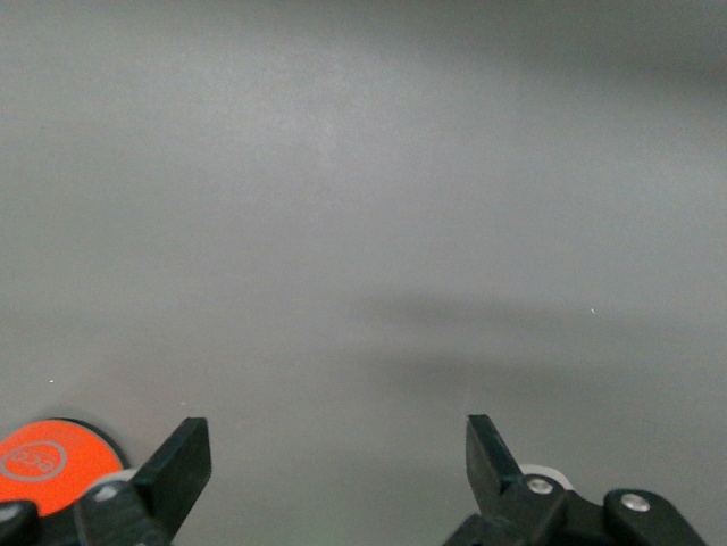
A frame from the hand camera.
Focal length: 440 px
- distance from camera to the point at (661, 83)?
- around 49.1 cm
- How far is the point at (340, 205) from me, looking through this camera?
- around 53.6 cm
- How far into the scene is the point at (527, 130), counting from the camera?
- around 50.8 cm
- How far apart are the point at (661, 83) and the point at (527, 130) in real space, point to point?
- around 15.4 cm
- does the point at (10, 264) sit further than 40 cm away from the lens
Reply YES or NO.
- YES
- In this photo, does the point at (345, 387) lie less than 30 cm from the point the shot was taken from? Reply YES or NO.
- NO
